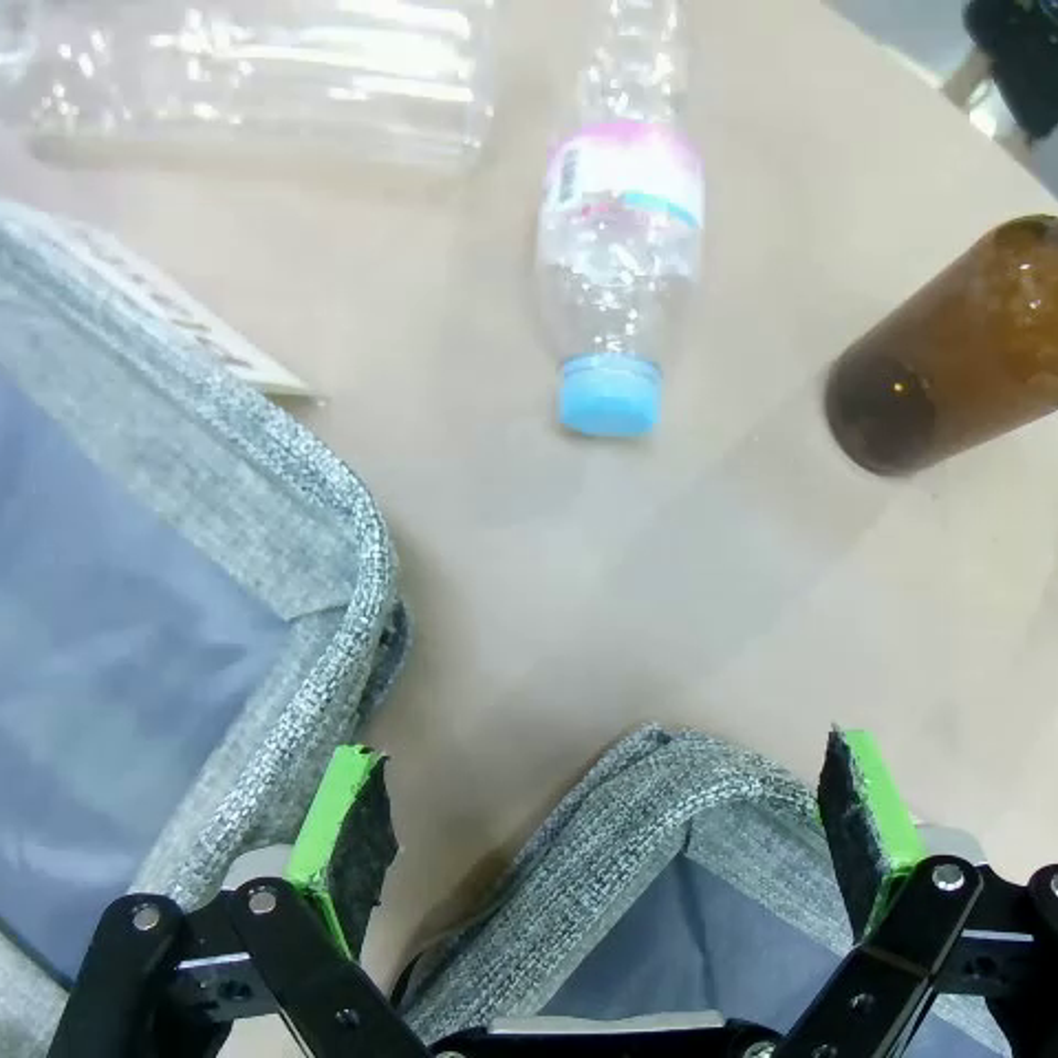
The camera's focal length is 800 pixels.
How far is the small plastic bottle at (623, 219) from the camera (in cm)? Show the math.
Real span ≈ 5.4 cm
Edges: (538, 219), (704, 219)
Apparent span = 704 − 538 = 166 px
Depth = focal length × real span / apparent span = 800 × 5.4 / 166 = 26.0 cm
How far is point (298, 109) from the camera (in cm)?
27.2
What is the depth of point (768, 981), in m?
0.25
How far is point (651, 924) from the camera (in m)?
0.24
